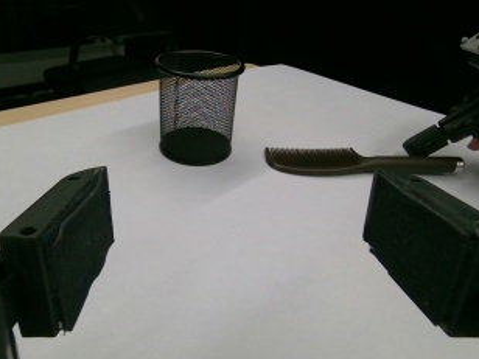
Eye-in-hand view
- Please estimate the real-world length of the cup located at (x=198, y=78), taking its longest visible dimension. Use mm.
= 127
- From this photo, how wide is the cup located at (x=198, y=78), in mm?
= 74
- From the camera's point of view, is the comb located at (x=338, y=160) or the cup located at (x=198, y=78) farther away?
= comb
